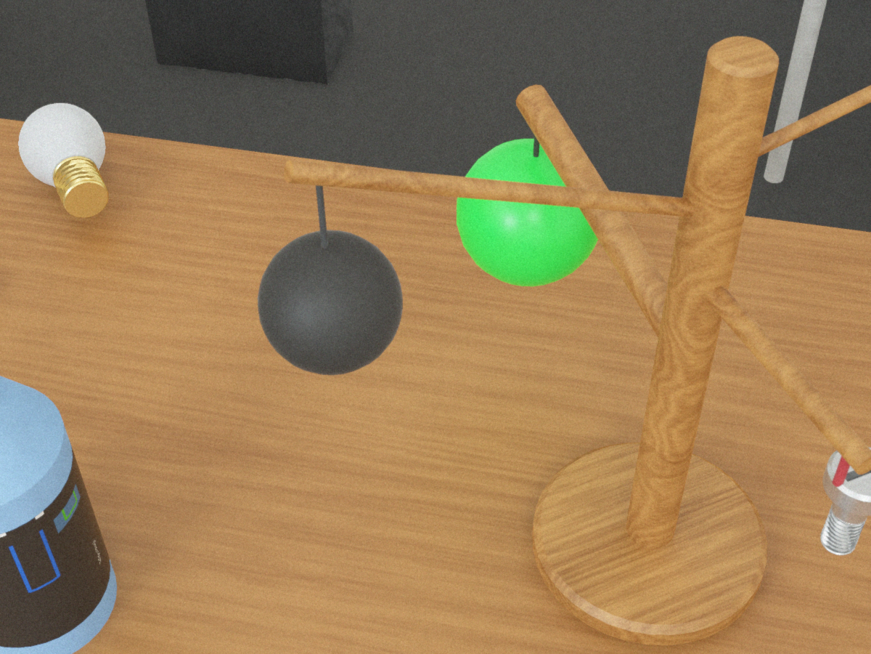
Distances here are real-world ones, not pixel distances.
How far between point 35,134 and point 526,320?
0.977 ft

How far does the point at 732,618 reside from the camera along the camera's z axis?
51.6 cm

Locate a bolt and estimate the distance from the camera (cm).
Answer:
(845, 508), 39.1 cm

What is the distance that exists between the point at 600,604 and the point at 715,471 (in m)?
0.091

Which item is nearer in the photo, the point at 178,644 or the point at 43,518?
the point at 43,518

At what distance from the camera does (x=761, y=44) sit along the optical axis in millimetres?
371

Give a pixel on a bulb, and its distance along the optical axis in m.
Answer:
[67, 155], 0.692 m

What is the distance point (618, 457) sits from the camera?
0.567 meters

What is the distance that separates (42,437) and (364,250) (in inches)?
6.64

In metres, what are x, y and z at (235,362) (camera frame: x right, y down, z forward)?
(-0.102, 0.018, 0.630)

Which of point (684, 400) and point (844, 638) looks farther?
point (844, 638)

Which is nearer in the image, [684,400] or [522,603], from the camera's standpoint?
[684,400]

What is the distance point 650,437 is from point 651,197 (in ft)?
0.415

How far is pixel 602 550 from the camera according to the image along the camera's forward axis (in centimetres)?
53.1

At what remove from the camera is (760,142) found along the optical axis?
15.16 inches

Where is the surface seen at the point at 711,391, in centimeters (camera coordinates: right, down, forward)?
(13.8, 3.2, 61.4)

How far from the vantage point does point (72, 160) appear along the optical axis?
0.690m

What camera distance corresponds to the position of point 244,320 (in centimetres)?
65.2

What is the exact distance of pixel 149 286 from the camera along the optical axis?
0.671m
